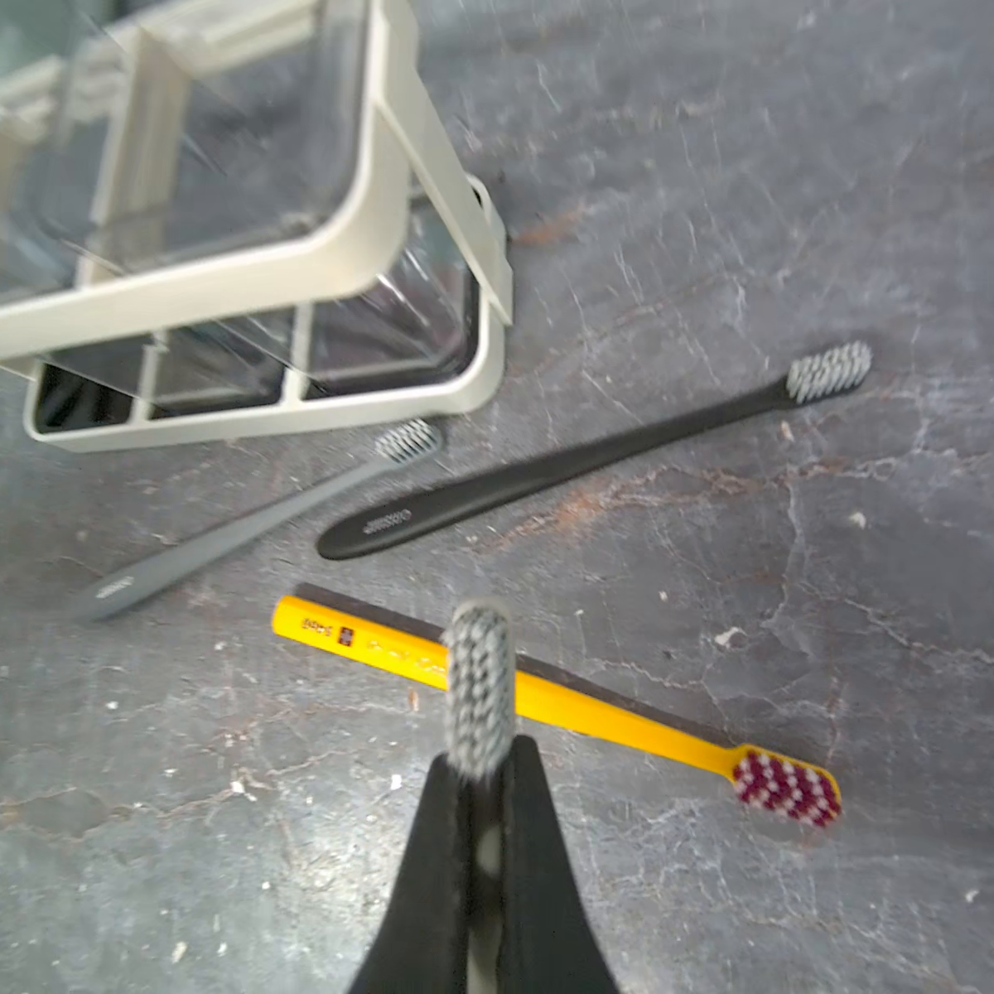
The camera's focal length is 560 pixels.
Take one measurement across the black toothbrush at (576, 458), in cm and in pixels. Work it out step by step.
Physical size ≈ 18.5 cm
Edges: (317, 548), (870, 358)
Size in the image = √((870 − 317)² + (548 − 358)²) = 585 px
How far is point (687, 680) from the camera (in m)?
0.163
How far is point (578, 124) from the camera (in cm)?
21.9
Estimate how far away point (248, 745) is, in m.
0.207
